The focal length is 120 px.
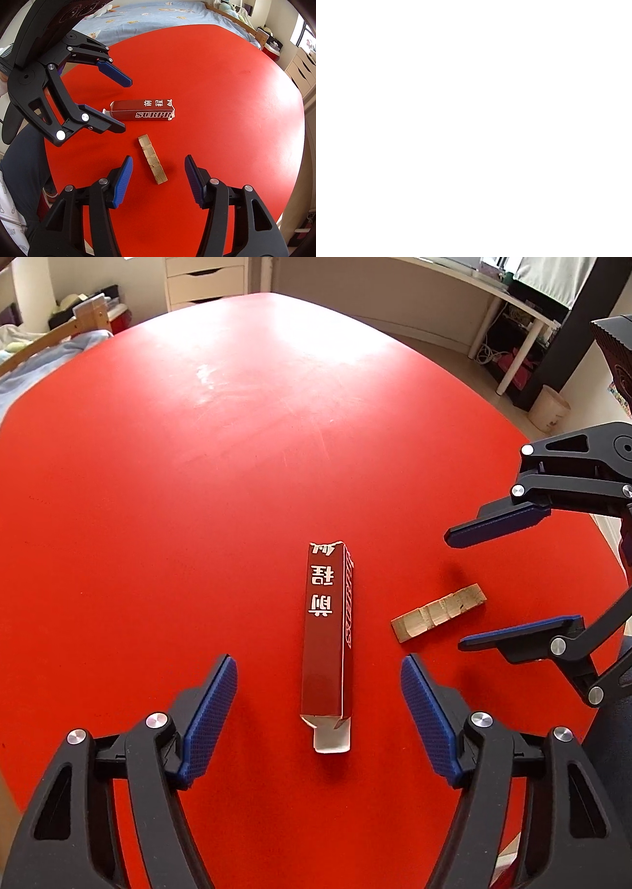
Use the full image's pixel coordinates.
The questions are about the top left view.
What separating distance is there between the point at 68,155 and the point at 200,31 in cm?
48.4

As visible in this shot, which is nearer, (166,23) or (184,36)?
(184,36)

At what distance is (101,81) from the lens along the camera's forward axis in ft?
0.633

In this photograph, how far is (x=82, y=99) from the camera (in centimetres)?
17.8

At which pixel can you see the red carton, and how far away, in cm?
(143,112), 14.9 cm

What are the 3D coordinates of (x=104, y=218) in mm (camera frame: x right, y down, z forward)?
(-27, 45, 44)

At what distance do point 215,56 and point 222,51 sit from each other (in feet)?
0.161

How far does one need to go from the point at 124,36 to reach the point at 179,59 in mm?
429

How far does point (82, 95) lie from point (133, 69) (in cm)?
10.3

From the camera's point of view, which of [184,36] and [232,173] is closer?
[232,173]

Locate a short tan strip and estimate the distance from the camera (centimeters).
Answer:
(152,159), 13.1 centimeters

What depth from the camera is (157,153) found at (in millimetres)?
139

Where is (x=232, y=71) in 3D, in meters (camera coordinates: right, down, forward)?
(0.159, -0.123, 0.205)

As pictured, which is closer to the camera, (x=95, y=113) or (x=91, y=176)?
(x=95, y=113)

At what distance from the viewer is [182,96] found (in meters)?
0.173

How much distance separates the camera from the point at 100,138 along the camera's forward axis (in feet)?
0.485

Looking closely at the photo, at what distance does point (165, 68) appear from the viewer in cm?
20.2

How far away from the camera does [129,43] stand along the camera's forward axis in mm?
253

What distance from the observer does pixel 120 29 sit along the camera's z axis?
0.423 metres
